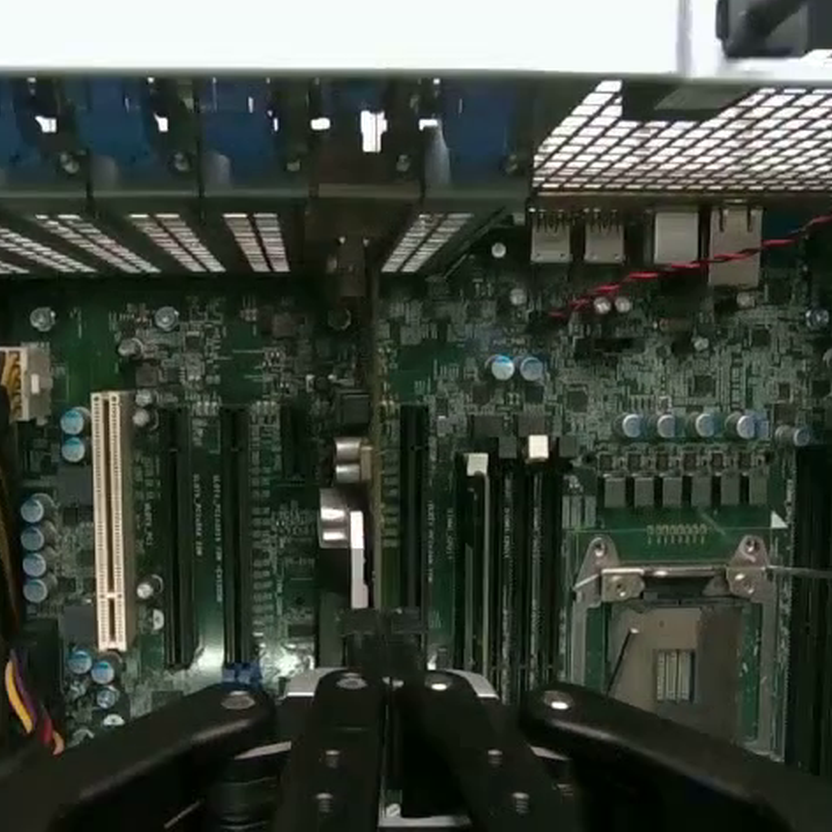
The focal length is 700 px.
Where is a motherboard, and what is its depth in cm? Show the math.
Position in the image: (564, 443)
Edge pixels: (23, 479), (796, 489)
Apparent size = sqrt((796 - 23)^2 + (489 - 479)^2) = 773 px
Real size: about 27.6 cm
Distance from the camera = focal length * real size / apparent size = 700 * 27.6 / 773 = 25.0 cm
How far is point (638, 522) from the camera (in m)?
0.248
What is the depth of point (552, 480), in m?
0.240
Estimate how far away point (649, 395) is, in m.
0.246
